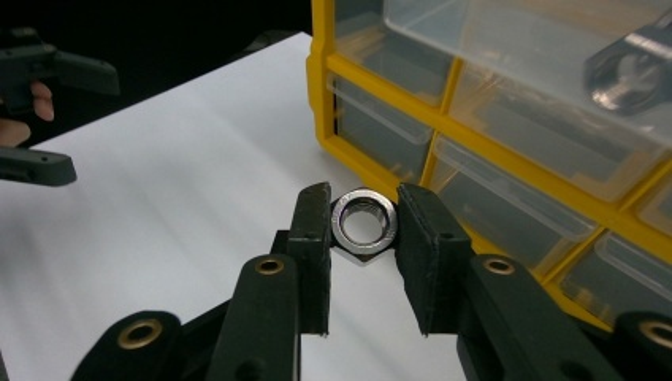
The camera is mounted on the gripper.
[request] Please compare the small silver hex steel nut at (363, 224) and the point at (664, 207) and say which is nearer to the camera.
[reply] Closer: the point at (664, 207)
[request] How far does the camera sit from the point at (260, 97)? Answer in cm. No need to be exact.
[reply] Depth: 47 centimetres.
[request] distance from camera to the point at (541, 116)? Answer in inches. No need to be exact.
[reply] 8 inches, roughly.
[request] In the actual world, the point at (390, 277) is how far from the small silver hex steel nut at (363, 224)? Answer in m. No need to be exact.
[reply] Roughly 0.06 metres in a straight line.
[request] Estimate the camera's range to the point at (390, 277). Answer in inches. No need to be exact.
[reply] 12 inches, roughly.
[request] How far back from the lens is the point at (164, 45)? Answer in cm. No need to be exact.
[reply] That's 128 centimetres.
